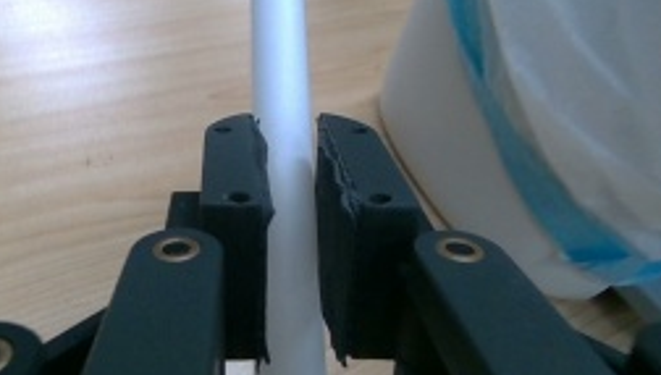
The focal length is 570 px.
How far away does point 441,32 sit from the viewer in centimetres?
28.1

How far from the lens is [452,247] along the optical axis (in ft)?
0.271

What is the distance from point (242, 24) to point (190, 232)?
33.2 cm

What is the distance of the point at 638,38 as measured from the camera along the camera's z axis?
0.187 meters

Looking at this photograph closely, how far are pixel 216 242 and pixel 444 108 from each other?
0.227 meters

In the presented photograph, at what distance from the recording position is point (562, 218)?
0.249 meters

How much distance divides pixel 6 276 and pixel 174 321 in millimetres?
190

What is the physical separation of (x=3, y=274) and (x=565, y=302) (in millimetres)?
256

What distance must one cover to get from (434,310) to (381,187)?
23 millimetres

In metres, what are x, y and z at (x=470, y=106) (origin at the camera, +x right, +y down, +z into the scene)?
(0.062, -0.037, 0.270)

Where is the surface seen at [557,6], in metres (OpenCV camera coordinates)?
(0.073, -0.060, 0.198)

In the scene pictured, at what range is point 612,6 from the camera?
0.625 feet

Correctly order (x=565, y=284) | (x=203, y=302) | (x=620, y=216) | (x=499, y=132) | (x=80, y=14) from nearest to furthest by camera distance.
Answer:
1. (x=203, y=302)
2. (x=620, y=216)
3. (x=499, y=132)
4. (x=565, y=284)
5. (x=80, y=14)

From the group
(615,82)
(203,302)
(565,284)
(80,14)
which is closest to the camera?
(203,302)

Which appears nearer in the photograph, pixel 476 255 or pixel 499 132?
pixel 476 255

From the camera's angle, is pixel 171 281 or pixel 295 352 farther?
pixel 295 352

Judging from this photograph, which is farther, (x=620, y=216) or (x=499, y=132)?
(x=499, y=132)

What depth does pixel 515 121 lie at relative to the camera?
0.243 meters

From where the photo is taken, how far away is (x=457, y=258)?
0.079 meters

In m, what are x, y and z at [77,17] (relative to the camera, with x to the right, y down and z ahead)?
(-0.161, -0.109, 0.341)

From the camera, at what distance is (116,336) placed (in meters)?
0.059

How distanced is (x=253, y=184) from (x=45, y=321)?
6.32 inches

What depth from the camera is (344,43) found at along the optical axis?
40.5 cm
